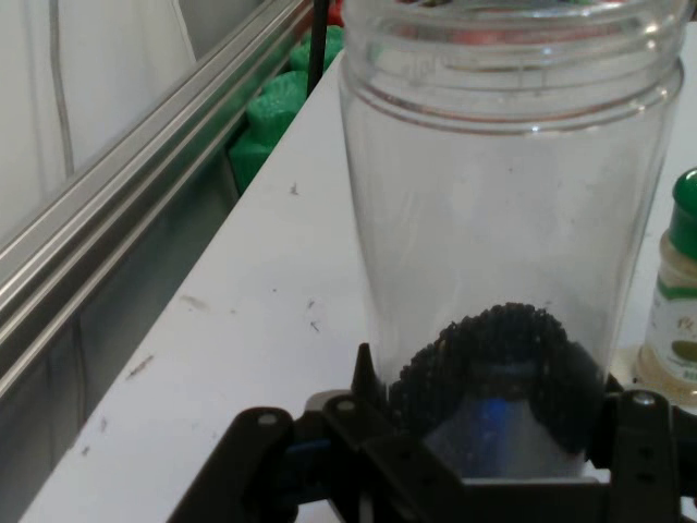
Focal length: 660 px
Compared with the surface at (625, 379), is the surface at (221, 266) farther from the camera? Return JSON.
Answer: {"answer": true}
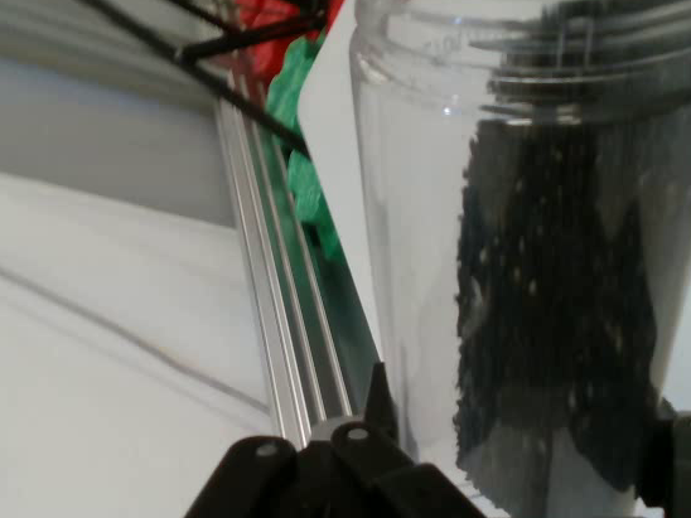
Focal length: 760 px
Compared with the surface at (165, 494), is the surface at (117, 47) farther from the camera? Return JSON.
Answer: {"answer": true}
